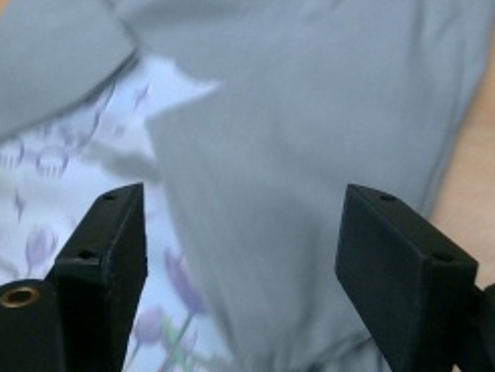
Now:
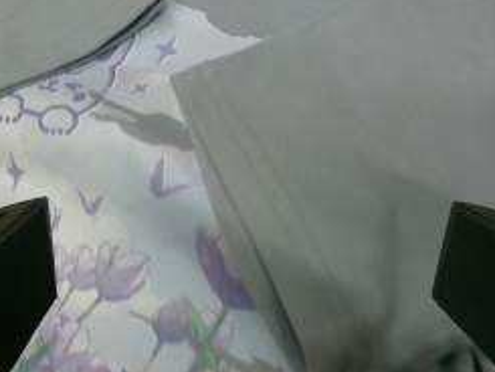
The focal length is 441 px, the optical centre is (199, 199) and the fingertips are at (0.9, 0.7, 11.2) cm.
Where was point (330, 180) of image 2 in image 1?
[267, 208]
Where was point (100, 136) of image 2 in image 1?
[86, 172]
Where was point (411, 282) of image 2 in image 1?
[326, 290]
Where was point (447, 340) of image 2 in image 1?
[352, 335]
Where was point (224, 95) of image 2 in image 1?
[187, 136]
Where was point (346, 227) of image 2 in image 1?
[277, 246]
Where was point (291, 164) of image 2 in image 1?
[238, 195]
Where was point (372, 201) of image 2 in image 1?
[299, 225]
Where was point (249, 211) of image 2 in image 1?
[204, 235]
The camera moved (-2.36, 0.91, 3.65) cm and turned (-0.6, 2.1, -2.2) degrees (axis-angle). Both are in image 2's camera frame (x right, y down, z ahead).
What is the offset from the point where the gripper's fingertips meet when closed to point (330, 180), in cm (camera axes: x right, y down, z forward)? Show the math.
Same point in image 1: (267, 208)
Lens distortion: small
Without the rotation = (267, 208) rotated by (0.6, -2.1, 2.2) degrees = (250, 206)
Disparity in x = 250 - 330 = -80 px
Pixels from centre = 250 - 199 = 51 px
Depth = (focal length * move right - pixels from centre * move ahead) / disparity = (441 * (-2.36) - 51 * 3.65) / (-80) = (-1040.76 - 186.15) / (-80) = -1226.91 / (-80) = 15.3 cm
Right of the camera = (x - centre x) * depth / focal length = (330 - 199) * 15.3 / 441 = 4.5 cm
Down from the camera = (y - centre y) * depth / focal length = (180 - 199) * 15.3 / 441 = -0.7 cm
Offset = (right, down, depth) - fingertips = (4.5, -0.7, 15.3) - (0.9, 0.7, 11.2) = (3.6, -1.4, 4.1) cm
If I closed now, would that point be between the fingertips? no
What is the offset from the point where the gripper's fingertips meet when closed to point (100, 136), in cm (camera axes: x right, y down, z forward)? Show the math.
Same point in image 1: (86, 172)
Lens distortion: small
Without the rotation = (86, 172) rotated by (0.6, -2.1, 2.2) degrees = (70, 162)
Disparity in x = 70 - 100 = -30 px
Pixels from centre = 70 - 199 = -129 px
Depth = (focal length * move right - pixels from centre * move ahead) / disparity = (441 * (-2.36) - (-129) * 3.65) / (-30) = (-1040.76 - (-470.85)) / (-30) = -569.91 / (-30) = 19.0 cm
Right of the camera = (x - centre x) * depth / focal length = (100 - 199) * 19.0 / 441 = -4.3 cm
Down from the camera = (y - centre y) * depth / focal length = (136 - 199) * 19.0 / 441 = -2.7 cm
Offset = (right, down, depth) - fingertips = (-4.3, -2.7, 19.0) - (0.9, 0.7, 11.2) = (-5.2, -3.4, 7.8) cm
If I closed now, would that point be between the fingertips? no
